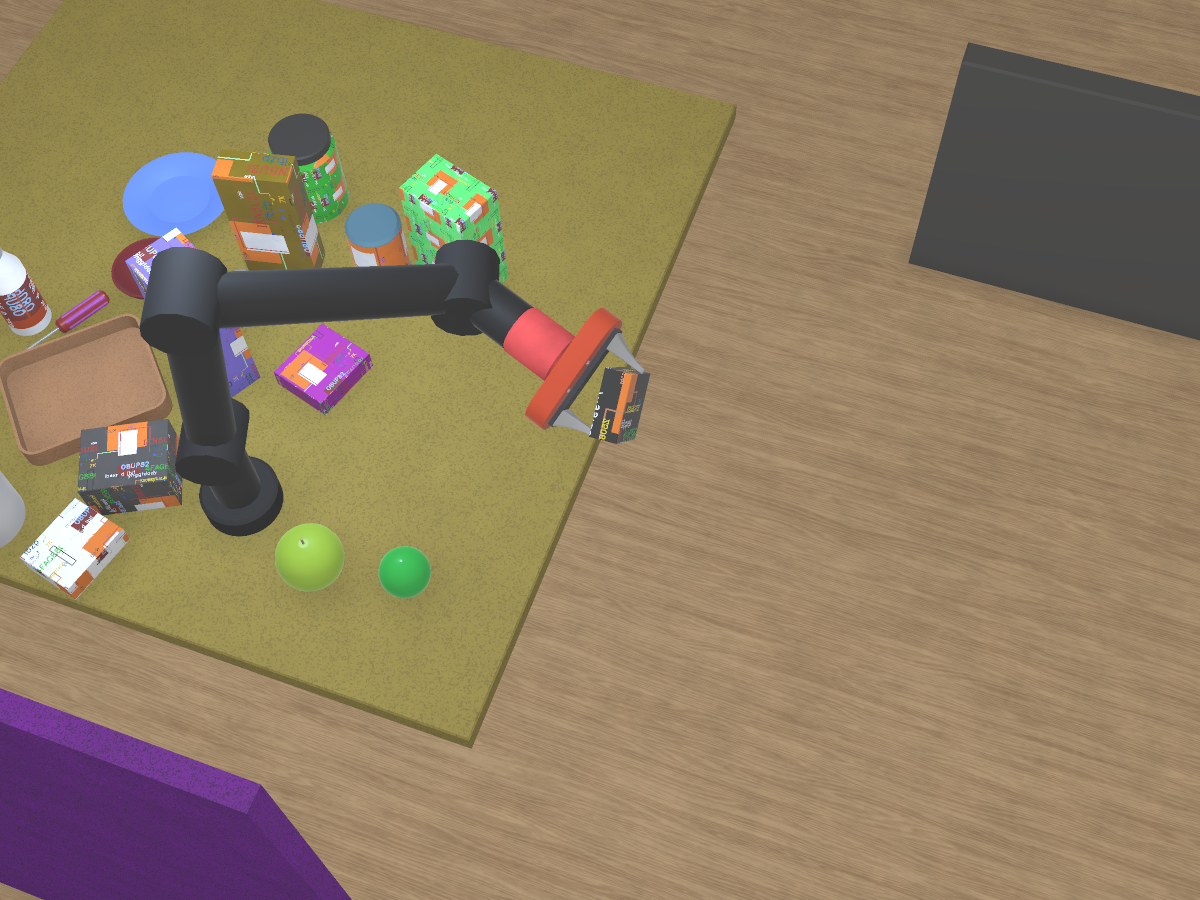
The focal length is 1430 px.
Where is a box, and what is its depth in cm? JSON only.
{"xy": [75, 548], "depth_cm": 157.2}
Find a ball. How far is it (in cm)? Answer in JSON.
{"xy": [404, 572], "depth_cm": 151.9}
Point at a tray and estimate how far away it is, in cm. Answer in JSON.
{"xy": [81, 387], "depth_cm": 170.7}
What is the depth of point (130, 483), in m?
1.574
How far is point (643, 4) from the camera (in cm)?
311.8
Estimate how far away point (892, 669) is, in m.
2.342
